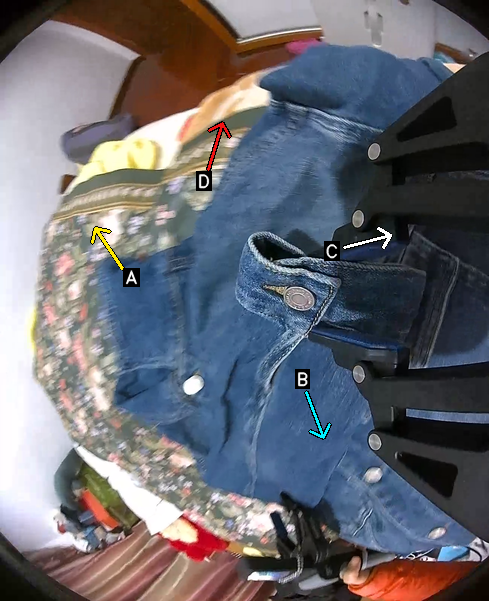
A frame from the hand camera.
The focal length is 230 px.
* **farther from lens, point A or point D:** point A
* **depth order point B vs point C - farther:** point B
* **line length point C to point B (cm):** 17.3
